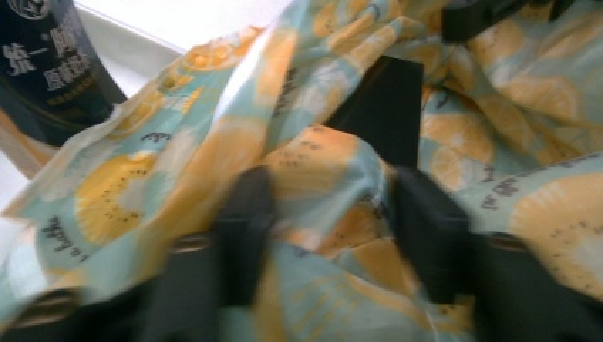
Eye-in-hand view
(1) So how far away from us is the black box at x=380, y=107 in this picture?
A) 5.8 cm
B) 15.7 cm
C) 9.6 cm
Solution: B
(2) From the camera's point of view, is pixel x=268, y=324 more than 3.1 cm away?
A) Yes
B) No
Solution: A
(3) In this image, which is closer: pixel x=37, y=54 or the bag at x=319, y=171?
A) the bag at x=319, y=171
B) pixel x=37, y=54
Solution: A
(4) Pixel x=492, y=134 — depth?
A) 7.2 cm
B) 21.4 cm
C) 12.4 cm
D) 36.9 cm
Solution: B
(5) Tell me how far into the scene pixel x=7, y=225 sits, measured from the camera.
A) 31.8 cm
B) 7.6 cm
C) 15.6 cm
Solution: C
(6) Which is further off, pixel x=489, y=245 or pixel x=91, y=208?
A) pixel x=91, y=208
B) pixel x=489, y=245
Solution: A
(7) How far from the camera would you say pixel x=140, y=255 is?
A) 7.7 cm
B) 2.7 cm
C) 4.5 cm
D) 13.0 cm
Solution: A
